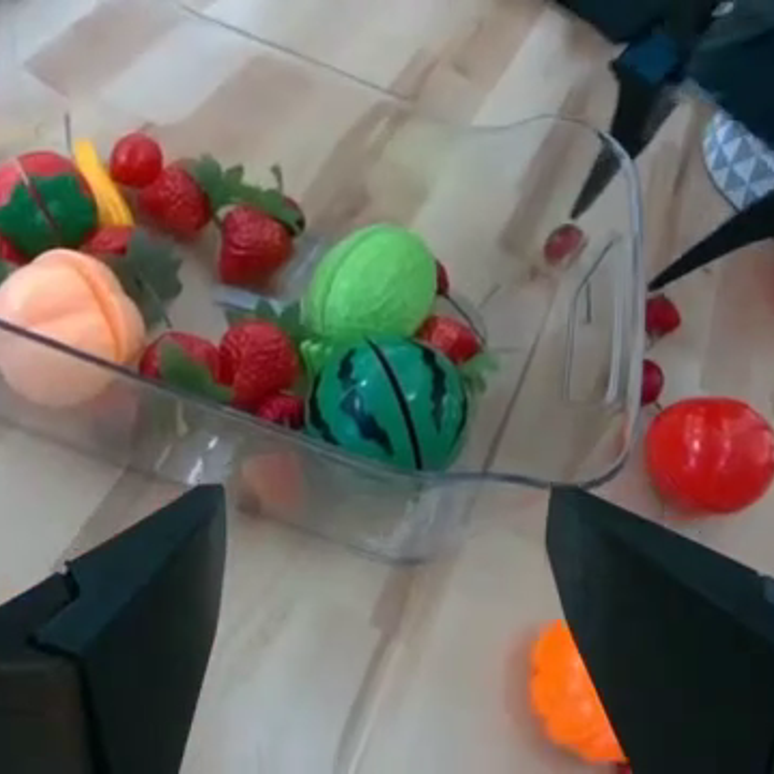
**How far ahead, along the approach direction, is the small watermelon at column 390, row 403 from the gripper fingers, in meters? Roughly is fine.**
0.13 meters

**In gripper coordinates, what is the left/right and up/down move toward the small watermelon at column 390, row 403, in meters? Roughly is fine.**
right: 0.01 meters / down: 0.03 meters

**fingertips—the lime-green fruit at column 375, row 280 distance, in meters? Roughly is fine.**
0.19 meters

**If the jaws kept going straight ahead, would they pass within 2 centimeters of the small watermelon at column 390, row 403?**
no

